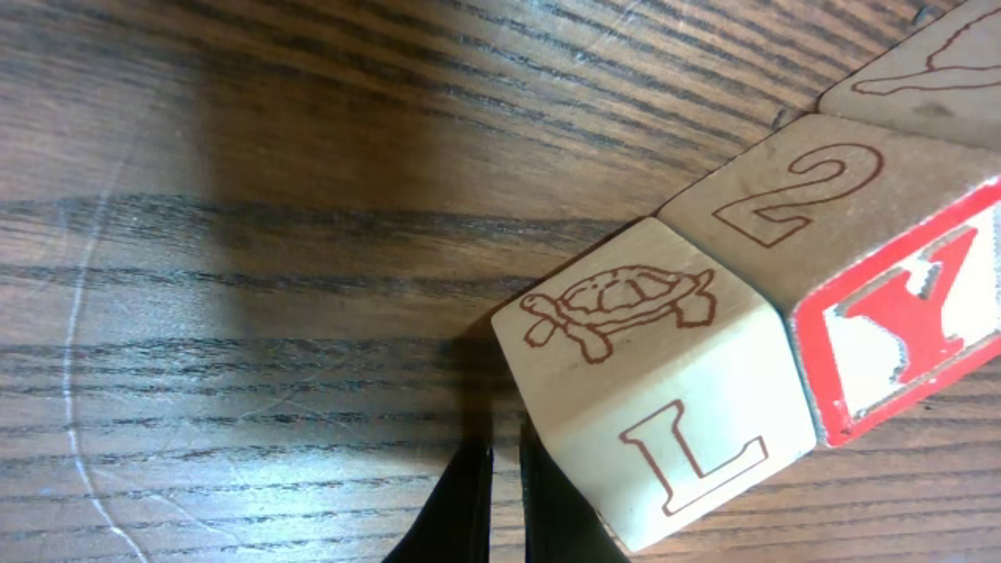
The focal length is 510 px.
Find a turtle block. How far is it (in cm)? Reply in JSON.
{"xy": [645, 341], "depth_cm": 6.4}
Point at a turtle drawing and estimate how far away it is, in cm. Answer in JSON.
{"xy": [627, 296], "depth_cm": 7.1}
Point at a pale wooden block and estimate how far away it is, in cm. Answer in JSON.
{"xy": [926, 91], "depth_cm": 7.1}
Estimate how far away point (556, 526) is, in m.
0.062
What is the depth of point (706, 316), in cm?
6.2
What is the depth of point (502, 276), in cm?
8.0
